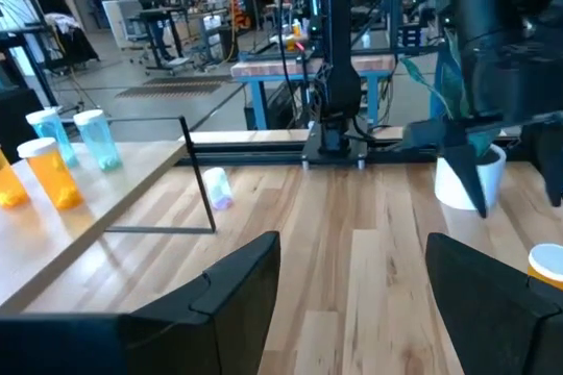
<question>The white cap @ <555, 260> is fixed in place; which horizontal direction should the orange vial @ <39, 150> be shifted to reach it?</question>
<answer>right</answer>
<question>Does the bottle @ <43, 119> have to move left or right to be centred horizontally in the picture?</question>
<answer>right</answer>
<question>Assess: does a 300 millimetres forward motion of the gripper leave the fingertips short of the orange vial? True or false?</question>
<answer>false</answer>
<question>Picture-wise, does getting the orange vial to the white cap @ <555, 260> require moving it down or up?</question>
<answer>down</answer>
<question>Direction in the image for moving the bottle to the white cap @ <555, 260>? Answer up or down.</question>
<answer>down</answer>
